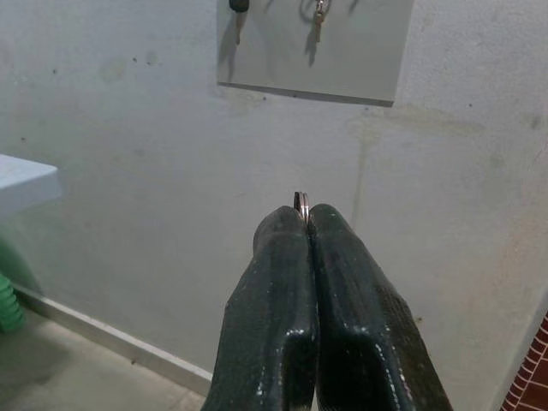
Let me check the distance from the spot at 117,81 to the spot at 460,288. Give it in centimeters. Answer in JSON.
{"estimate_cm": 74.3}
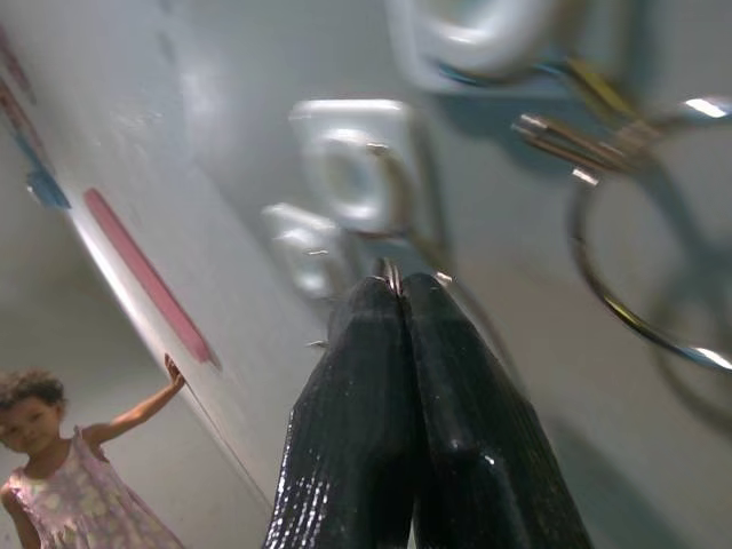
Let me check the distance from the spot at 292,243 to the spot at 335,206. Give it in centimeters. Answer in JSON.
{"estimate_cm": 4.2}
